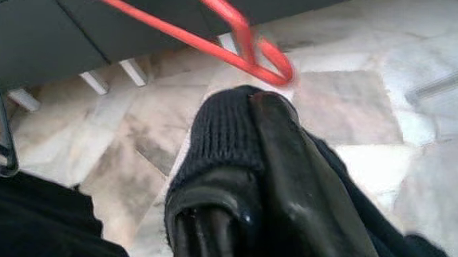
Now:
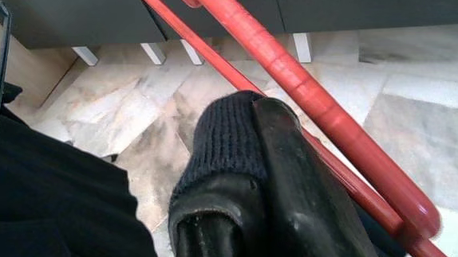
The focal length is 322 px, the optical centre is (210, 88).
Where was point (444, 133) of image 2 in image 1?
[351, 90]
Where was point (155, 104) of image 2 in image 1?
[107, 129]
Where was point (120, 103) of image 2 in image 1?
[72, 137]
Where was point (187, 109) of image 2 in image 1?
[139, 125]
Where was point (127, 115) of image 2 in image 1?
[81, 146]
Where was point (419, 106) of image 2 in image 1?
[329, 75]
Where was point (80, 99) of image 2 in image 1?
[29, 144]
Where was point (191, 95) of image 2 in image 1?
[141, 112]
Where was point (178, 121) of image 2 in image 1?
[133, 138]
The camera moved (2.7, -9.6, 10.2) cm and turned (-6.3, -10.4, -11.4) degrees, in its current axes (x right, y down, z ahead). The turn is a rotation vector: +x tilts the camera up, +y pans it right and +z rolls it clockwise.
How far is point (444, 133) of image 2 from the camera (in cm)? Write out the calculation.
In image 1: (351, 90)
Lens distortion: small
Corrected for the turn = (351, 90) rotated by (6.3, 10.4, 11.4) degrees = (427, 90)
Disparity in y = 90 - 133 = -43 px
Pixels from centre = 90 - 88 = 2 px
Depth = (focal length × move down - pixels from centre × move ahead) / disparity = (322 × (-9.6) - 2 × 10.2) / (-43) = (-3091.2 - 20.4) / (-43) = -3111.6 / (-43) = 72.4 cm
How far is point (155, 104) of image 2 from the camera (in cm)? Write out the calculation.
In image 1: (107, 129)
Lens distortion: small
Corrected for the turn = (107, 129) rotated by (6.3, 10.4, 11.4) degrees = (166, 78)
Disparity in y = 78 - 104 = -26 px
Pixels from centre = 78 - 88 = -10 px
Depth = (focal length × move down - pixels from centre × move ahead) / disparity = (322 × (-9.6) - (-10) × 10.2) / (-26) = (-3091.2 - (-102)) / (-26) = -2989.2 / (-26) = 115.0 cm
